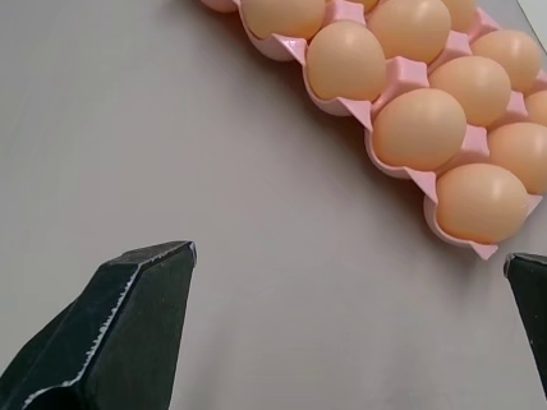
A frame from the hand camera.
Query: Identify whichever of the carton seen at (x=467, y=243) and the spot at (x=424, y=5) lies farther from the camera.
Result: The spot at (x=424, y=5)
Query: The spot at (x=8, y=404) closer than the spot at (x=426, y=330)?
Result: Yes
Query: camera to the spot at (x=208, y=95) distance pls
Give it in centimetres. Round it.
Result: 26 cm
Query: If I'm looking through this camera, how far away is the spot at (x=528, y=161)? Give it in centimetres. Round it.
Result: 24 cm
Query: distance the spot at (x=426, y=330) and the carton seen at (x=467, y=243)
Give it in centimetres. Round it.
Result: 4 cm
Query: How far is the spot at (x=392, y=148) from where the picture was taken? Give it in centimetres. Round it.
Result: 23 cm
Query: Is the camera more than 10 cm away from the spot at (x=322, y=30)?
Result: Yes
